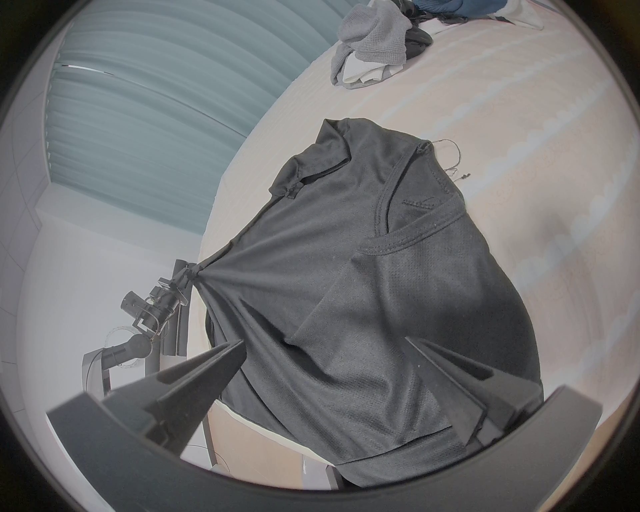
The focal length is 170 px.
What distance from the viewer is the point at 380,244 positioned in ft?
0.459

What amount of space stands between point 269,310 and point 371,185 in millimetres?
195

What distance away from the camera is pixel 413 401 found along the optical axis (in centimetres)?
8.6

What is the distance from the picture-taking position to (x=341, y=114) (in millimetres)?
249

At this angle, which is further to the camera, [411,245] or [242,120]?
[242,120]

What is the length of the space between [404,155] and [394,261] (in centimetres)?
10.2

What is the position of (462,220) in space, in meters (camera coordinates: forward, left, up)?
(0.102, -0.104, 0.026)

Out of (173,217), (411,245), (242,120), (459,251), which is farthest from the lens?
(173,217)

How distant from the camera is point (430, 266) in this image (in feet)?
0.366

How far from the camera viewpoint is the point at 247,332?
22.9 centimetres

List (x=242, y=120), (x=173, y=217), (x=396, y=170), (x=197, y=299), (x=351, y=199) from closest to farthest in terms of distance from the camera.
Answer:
(x=396, y=170)
(x=351, y=199)
(x=197, y=299)
(x=242, y=120)
(x=173, y=217)

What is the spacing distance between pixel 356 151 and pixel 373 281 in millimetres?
157

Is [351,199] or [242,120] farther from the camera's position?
[242,120]

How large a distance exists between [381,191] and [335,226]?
0.060m

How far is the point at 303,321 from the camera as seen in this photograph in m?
0.175

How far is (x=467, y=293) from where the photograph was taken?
0.295 feet

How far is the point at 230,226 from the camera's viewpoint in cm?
51.3

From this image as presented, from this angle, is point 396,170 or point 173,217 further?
point 173,217

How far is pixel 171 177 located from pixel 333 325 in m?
2.156

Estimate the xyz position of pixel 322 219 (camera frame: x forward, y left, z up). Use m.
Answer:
(0.203, -0.004, 0.044)

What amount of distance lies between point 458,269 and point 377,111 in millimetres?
231

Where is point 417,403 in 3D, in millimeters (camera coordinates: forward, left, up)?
(84, -66, -98)

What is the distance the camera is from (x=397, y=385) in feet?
0.324
